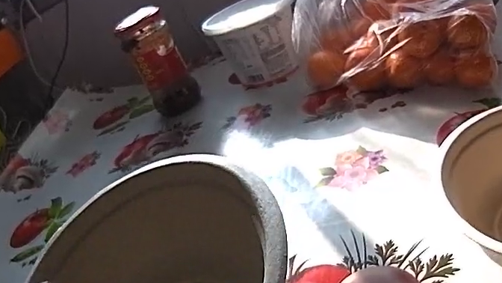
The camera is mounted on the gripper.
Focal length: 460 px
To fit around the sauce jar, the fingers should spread 2.2 in.
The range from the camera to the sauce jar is 20.9 in.
